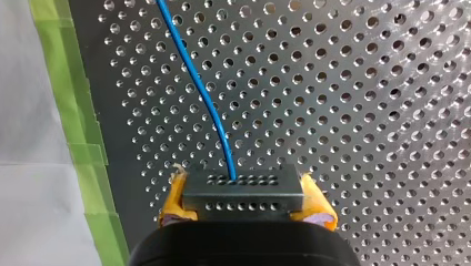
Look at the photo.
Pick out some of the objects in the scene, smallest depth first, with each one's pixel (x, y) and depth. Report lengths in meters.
green tape: [52, 19], 0.311 m
white paper sheet: [42, 221], 0.428 m

